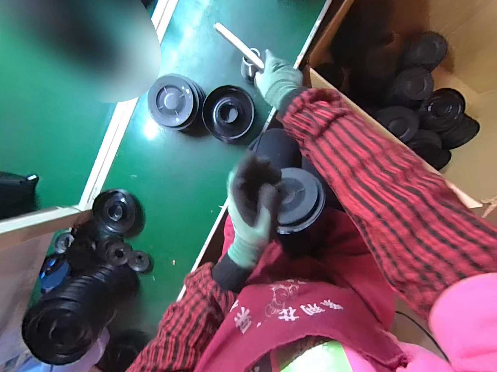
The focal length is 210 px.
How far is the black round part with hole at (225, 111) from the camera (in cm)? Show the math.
Edge pixels: (228, 85), (228, 143)
True size: about 14.1 cm
Size in the image = 143 - 85 = 58 px
Distance from the camera = focal length * true size / size in the image = 210 * 14.1 / 58 = 51.1 cm
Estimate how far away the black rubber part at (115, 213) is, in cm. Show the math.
Edge pixels: (92, 213), (144, 213)
True size: about 14.2 cm
Size in the image = 144 - 92 = 52 px
Distance from the camera = focal length * true size / size in the image = 210 * 14.2 / 52 = 57.3 cm
